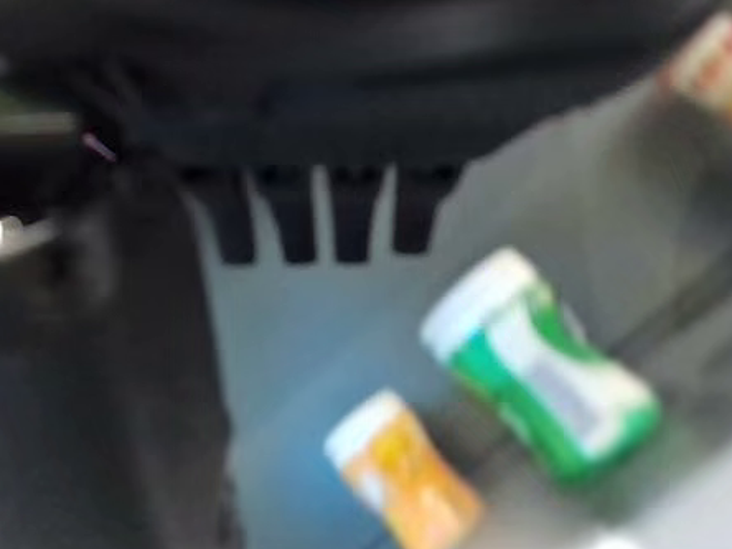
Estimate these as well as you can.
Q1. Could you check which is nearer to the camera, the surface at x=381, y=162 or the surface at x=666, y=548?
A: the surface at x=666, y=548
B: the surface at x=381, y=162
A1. B: the surface at x=381, y=162

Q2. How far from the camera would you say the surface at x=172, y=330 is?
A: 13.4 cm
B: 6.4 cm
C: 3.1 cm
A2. B: 6.4 cm

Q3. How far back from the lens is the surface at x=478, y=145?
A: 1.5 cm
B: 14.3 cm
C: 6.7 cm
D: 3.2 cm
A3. C: 6.7 cm

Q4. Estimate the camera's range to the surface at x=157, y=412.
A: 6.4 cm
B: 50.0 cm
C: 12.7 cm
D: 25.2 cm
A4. A: 6.4 cm

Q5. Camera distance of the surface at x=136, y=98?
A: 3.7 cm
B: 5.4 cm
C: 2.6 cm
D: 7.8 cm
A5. B: 5.4 cm

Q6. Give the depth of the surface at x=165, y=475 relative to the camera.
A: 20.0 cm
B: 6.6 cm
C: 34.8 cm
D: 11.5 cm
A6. B: 6.6 cm

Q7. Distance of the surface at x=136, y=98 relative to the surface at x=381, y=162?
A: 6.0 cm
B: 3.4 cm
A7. B: 3.4 cm

